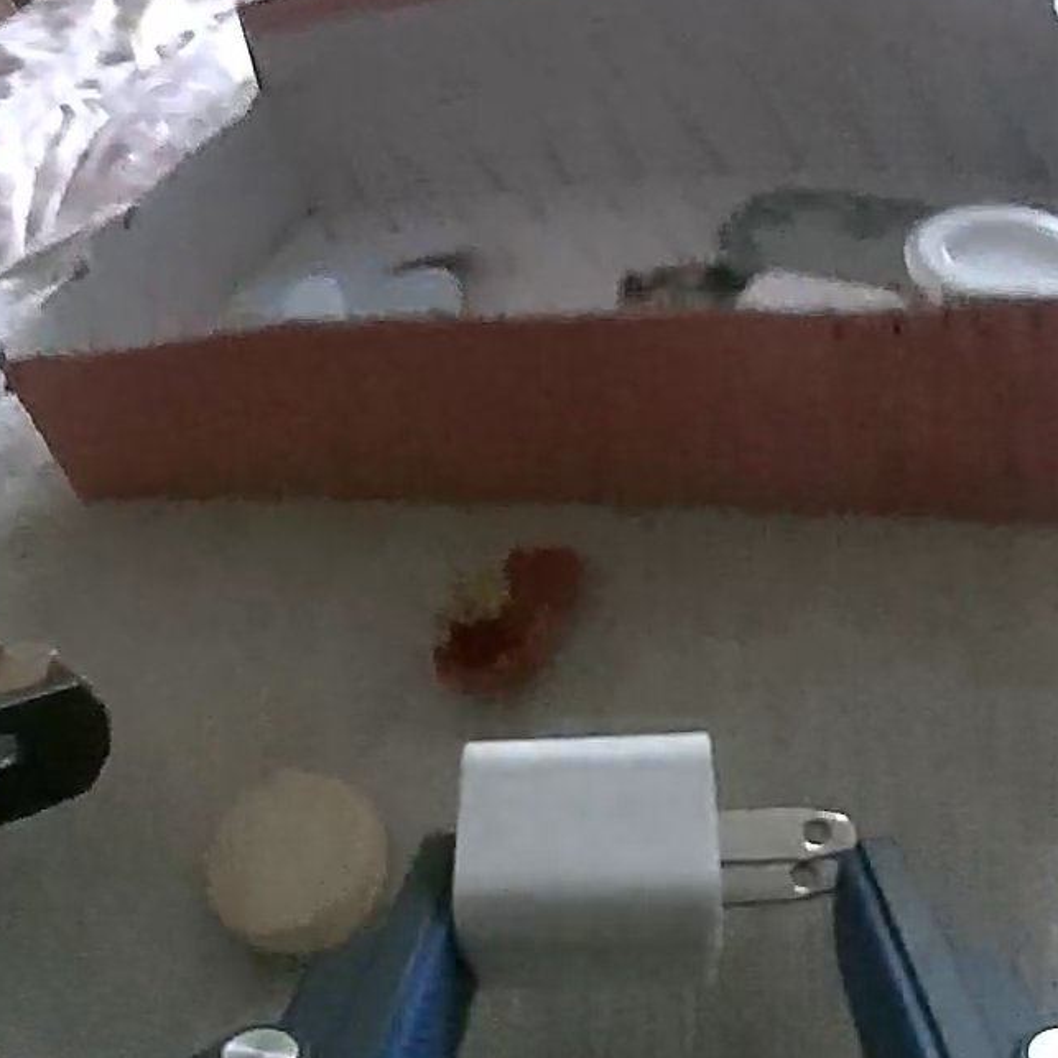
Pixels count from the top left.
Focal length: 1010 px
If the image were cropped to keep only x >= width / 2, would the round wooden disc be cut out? yes
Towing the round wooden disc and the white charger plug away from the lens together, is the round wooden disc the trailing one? no
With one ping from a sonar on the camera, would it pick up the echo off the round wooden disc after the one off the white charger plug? yes
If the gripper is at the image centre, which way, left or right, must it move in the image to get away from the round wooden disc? right
